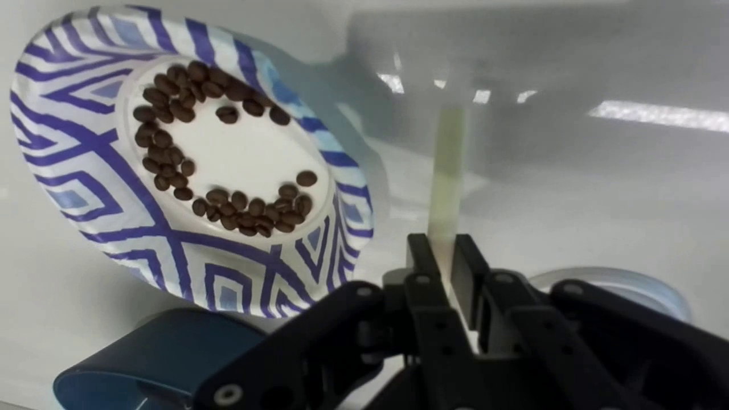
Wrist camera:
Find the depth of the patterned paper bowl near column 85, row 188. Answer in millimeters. 194
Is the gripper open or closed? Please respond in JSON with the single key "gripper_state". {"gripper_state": "closed"}
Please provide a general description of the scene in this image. A patterned bowl in white, purple and blue holds dark brown coffee beans and rests on a pale, shiny surface. Black gripper fingers extend from the bottom of the view around a pale, narrow strip, and a dark blue object is partly visible at the lower left. Part of a round, pale-rimmed object appears at the lower right.
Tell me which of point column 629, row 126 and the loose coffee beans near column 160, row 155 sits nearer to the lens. point column 629, row 126
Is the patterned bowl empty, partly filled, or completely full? Partly filled
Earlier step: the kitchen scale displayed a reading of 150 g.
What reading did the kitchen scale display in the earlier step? The kitchen scale displayed a reading of 150 g.
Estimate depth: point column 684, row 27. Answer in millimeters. 125
